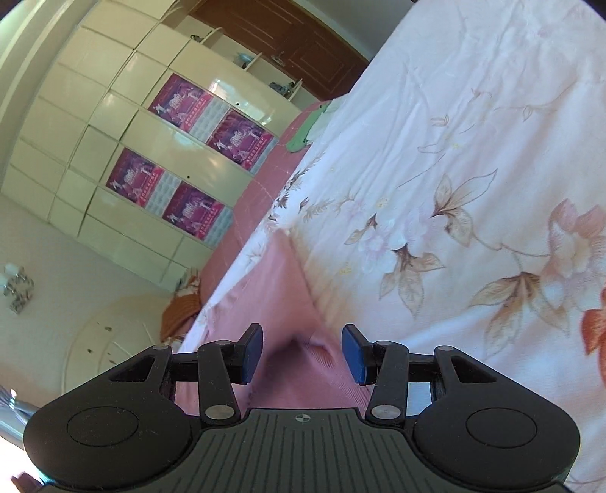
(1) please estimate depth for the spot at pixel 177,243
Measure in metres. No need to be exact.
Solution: 2.44 metres
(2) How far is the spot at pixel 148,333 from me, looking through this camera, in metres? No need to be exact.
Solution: 1.81 metres
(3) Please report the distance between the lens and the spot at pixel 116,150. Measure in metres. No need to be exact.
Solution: 1.91 metres
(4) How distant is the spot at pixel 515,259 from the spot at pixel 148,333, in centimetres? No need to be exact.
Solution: 217 centimetres
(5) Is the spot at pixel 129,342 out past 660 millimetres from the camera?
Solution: yep
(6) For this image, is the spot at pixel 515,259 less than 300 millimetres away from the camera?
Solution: yep
